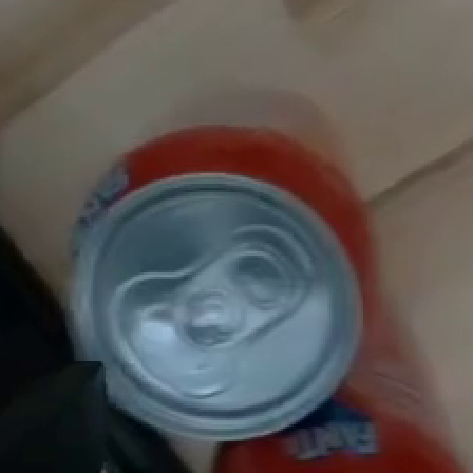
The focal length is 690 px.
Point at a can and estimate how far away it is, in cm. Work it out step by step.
Location: (222, 260)
Endpoints: (208, 437), (232, 128)
Size in pixels = √((232 − 208)² + (437 − 128)²) = 310 px
Real size ≈ 6.3 cm
Distance = focal length × real size ÷ size in pixels = 690 × 6.3 ÷ 310 = 14.0 cm
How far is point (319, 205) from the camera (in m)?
0.128
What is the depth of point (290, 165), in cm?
13.1
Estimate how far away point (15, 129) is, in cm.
24.2
